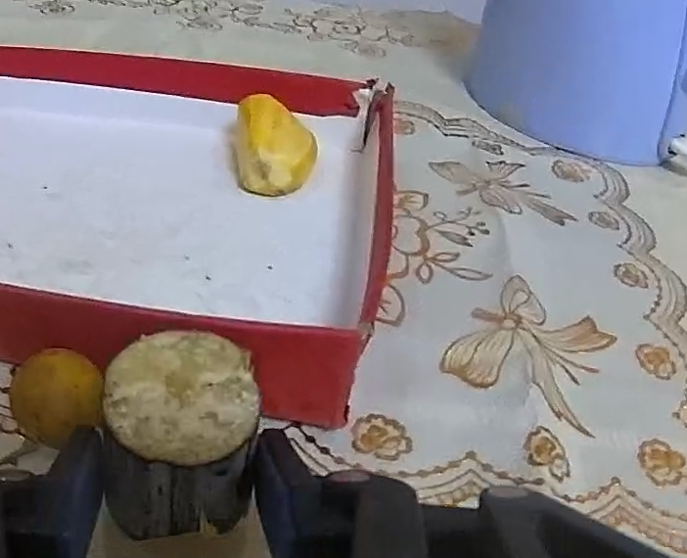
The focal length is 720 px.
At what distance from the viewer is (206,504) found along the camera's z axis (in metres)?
0.13

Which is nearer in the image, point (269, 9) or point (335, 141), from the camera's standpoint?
point (335, 141)

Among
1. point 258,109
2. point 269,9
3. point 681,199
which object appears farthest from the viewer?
point 269,9

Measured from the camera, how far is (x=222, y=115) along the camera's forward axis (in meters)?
0.35

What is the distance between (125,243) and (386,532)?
0.685 ft

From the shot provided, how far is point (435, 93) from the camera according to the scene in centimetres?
46.7

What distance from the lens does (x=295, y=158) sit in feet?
1.01

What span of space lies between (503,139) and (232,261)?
219 mm

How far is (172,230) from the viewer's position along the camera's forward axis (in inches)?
11.00

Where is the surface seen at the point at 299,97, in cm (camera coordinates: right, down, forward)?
(-2.0, -8.8, 34.8)

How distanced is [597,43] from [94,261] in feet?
1.02

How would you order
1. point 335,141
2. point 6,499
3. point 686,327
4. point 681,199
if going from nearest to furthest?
point 6,499, point 686,327, point 335,141, point 681,199

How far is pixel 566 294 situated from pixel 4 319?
8.35 inches

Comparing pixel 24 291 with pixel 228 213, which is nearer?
pixel 24 291

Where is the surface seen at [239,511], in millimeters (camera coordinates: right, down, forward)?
(-19, 45, 135)

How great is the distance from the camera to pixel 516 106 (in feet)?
1.43

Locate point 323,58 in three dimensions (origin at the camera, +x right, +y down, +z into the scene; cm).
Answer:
(-1.0, -15.2, 49.0)

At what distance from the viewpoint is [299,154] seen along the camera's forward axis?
1.016ft

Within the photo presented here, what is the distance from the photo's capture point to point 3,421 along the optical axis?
190 mm

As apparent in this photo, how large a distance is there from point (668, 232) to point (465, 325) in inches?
6.47

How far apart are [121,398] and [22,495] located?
3.9 cm

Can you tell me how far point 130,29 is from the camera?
1.593 feet

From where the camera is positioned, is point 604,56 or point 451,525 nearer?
point 451,525
